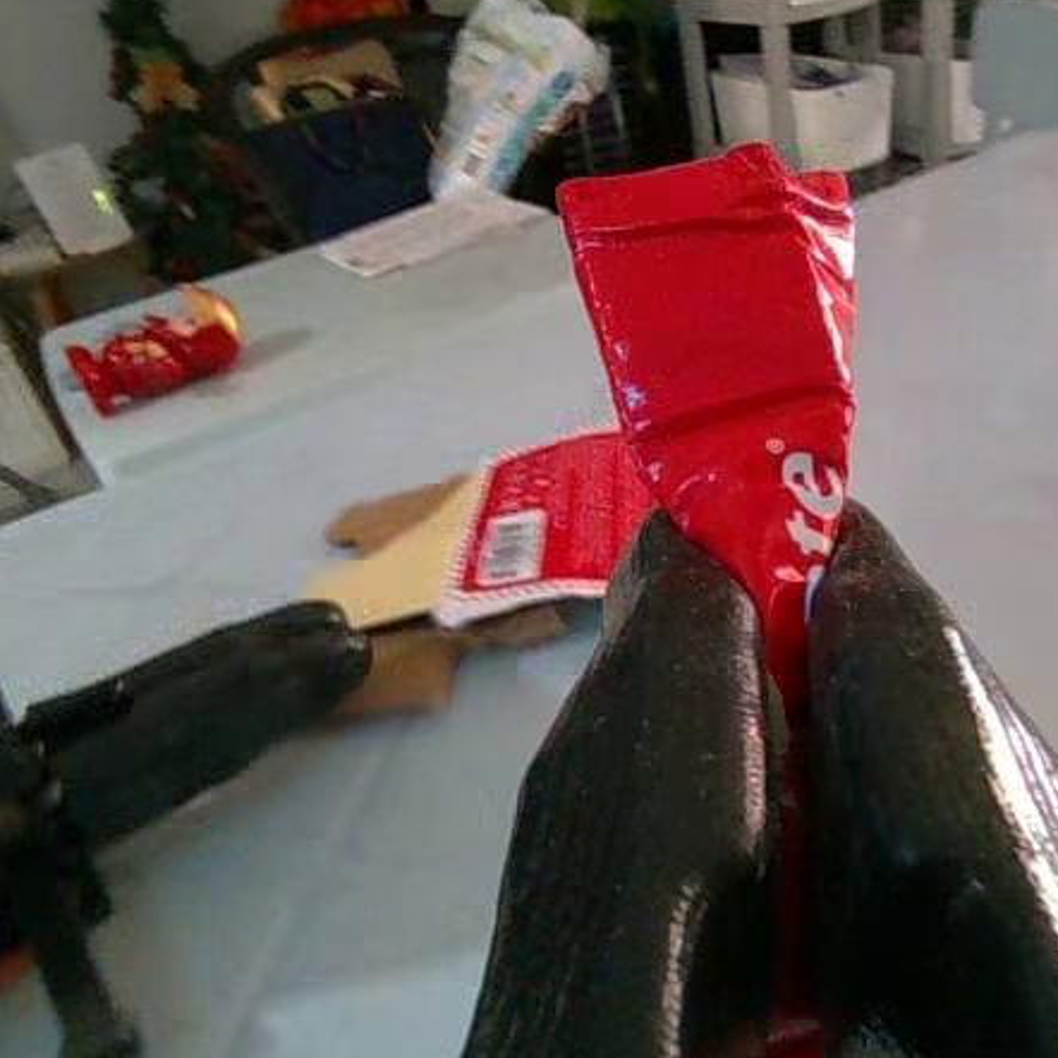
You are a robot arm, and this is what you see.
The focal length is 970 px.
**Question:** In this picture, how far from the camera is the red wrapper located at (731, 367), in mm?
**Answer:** Maybe 96 mm.

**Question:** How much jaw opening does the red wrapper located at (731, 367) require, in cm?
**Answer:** Best guess: 2 cm.

